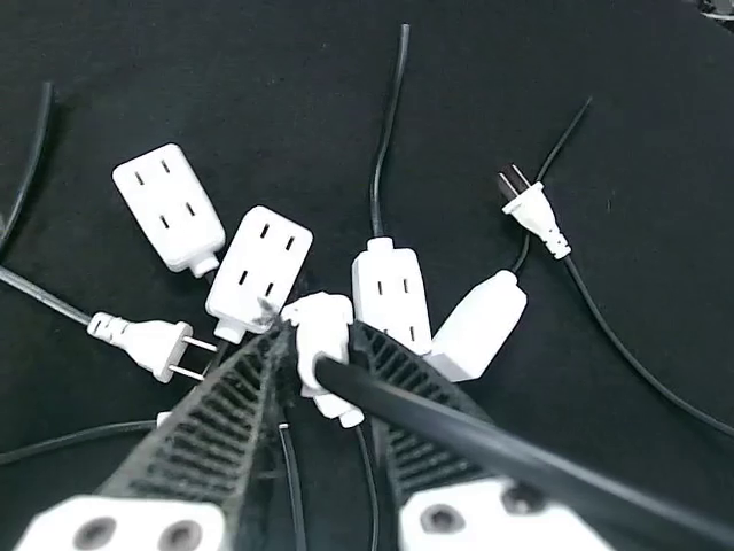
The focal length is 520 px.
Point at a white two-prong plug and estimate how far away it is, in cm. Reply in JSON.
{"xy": [156, 343], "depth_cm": 21.3}
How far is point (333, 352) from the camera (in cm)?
12.2
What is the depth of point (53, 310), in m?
0.220
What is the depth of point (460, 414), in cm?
8.9
